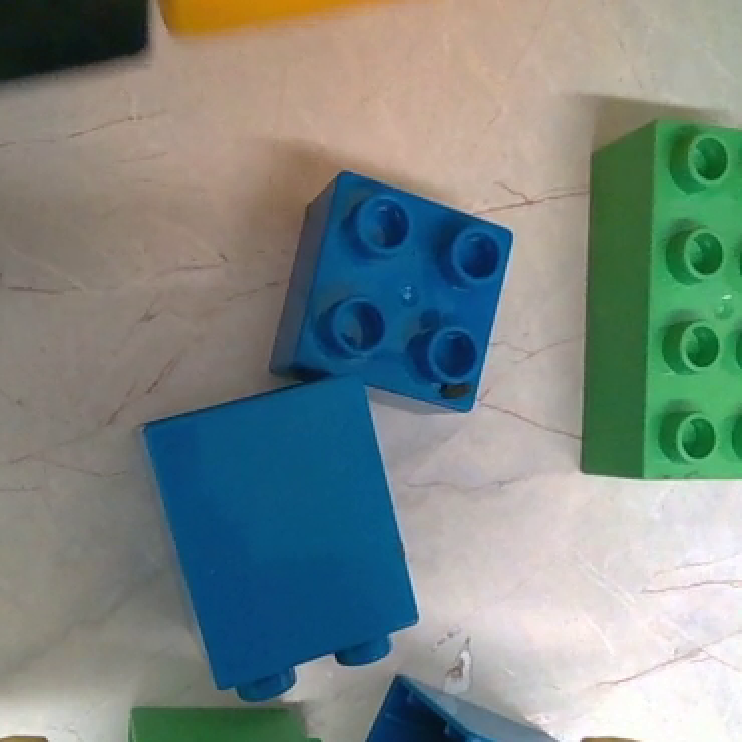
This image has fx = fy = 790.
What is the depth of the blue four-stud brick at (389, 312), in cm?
12.6
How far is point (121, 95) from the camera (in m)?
0.131
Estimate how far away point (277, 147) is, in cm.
13.8
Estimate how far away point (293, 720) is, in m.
0.140
